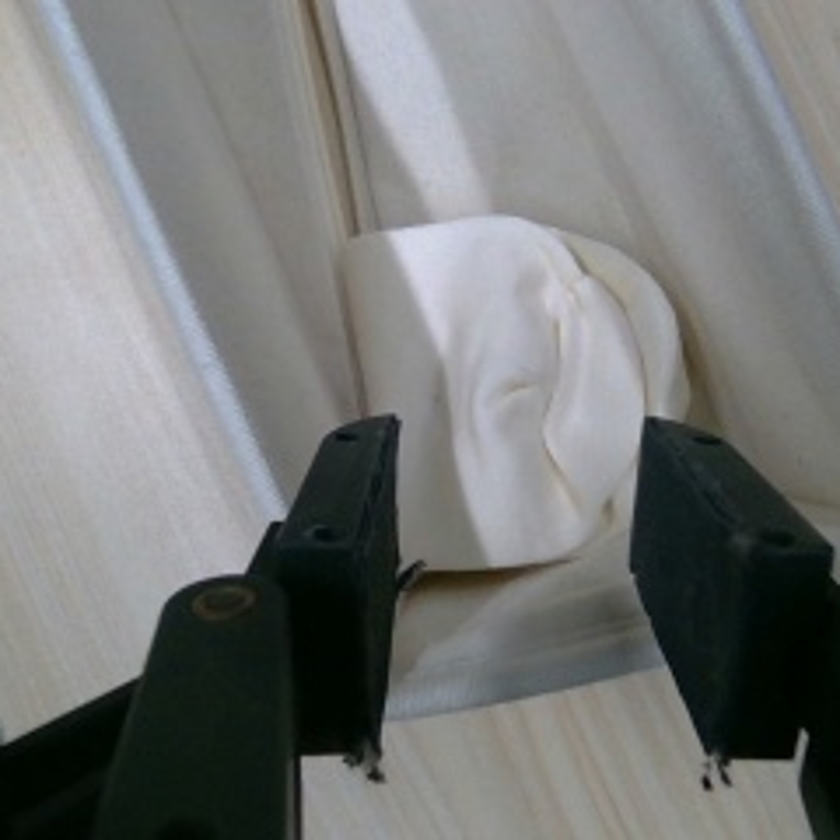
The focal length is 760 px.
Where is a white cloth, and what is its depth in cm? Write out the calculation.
Position in the image: (512, 323)
Edge pixels: (373, 412), (680, 361)
Size in pixels = √((680 - 373)² + (412 - 361)²) = 311 px
Actual size ≈ 7.5 cm
Depth = focal length · actual size / size in pixels = 760 · 7.5 / 311 = 18.3 cm
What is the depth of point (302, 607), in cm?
7.4
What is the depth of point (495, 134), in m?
0.21
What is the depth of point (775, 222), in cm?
13.0
